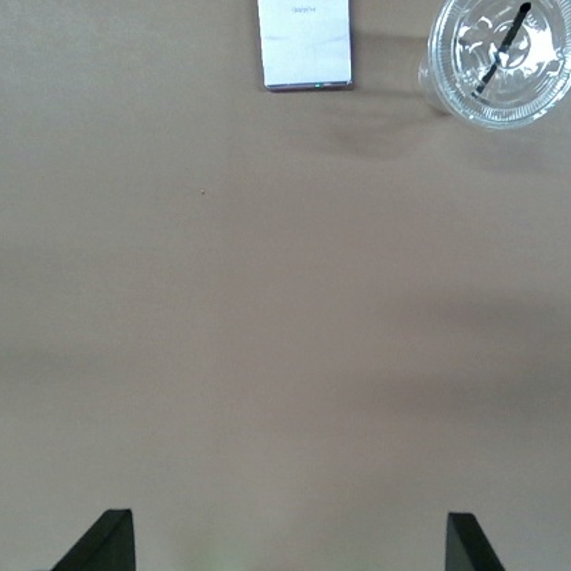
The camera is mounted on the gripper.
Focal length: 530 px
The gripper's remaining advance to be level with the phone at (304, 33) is 0.313 metres.
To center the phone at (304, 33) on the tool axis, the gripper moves 0.008 metres to the left and 0.275 metres up.
